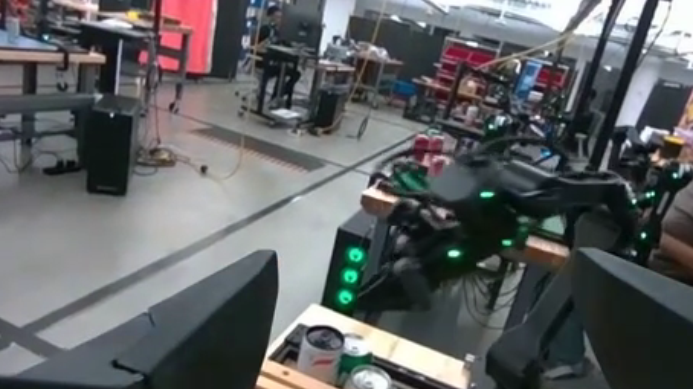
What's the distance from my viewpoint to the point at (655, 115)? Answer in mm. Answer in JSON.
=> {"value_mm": 4771}
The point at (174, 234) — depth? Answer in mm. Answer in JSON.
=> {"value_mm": 3099}
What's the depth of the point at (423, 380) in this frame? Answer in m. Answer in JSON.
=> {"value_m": 0.86}
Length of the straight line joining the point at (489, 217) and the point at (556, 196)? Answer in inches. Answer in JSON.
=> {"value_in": 4}
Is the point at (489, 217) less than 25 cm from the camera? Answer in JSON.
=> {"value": false}
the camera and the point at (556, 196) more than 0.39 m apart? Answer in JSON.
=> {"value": true}
